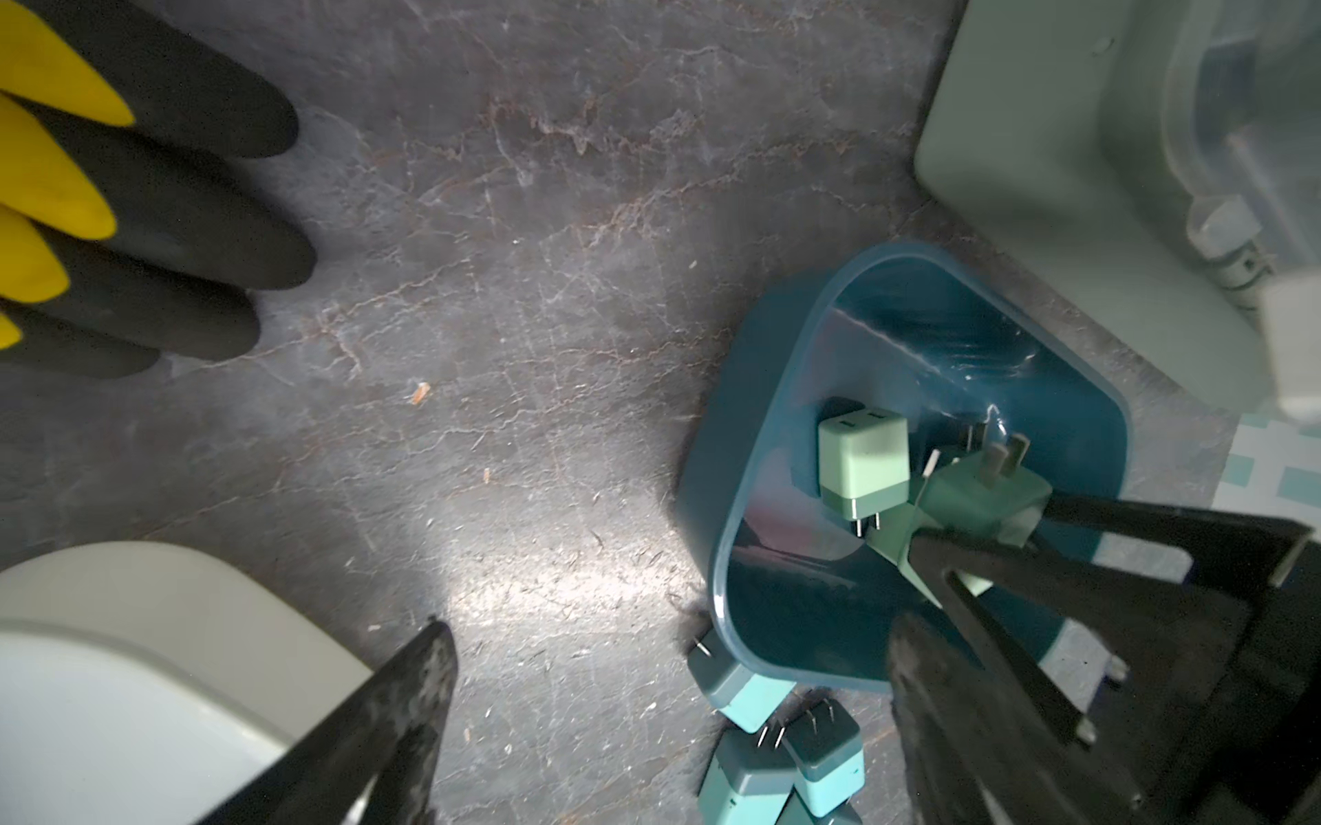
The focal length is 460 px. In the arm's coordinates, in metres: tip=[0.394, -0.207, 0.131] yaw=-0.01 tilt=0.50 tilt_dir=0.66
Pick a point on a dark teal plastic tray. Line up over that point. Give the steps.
Dark teal plastic tray: at (892, 333)
Where the gripper would land: (561, 485)
Error right in the picture ≈ 0.175 m
Error up in the picture ≈ 0.059 m
Picture right, in the arm's axes = (cos(yaw), sin(yaw)) = (cos(-0.01), sin(-0.01)) = (1.000, -0.010)
Picture up, in the arm's axes = (-sin(yaw), cos(yaw)) = (0.010, 1.000)
Move = error right · picture right + error up · picture up = 0.175 · (1.000, -0.010) + 0.059 · (0.010, 1.000) = (0.176, 0.057) m
New position = tip + move = (0.394, -0.207) + (0.176, 0.057) = (0.570, -0.150) m
Distance to move = √(0.176² + 0.057²) = 0.185 m
Lined up before moving (within 0.02 m)? 0.185 ≥ 0.02, so no
